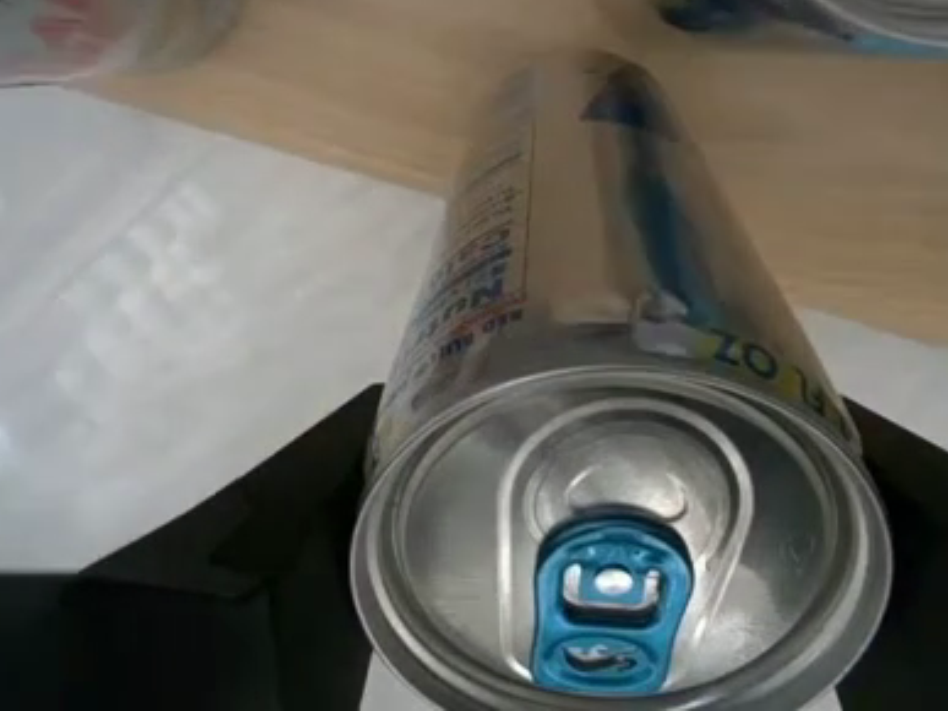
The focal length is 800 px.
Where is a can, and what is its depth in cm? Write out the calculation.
Location: (623, 552)
Edge pixels: (391, 383), (827, 379)
Size in pixels = sqrt((827 - 391)**2 + (383 - 379)**2) = 436 px
True size ~ 4.3 cm
Distance = focal length * true size / size in pixels = 800 * 4.3 / 436 = 7.9 cm
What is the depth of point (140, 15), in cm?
15.2
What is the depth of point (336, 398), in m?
0.284
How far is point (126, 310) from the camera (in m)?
0.279
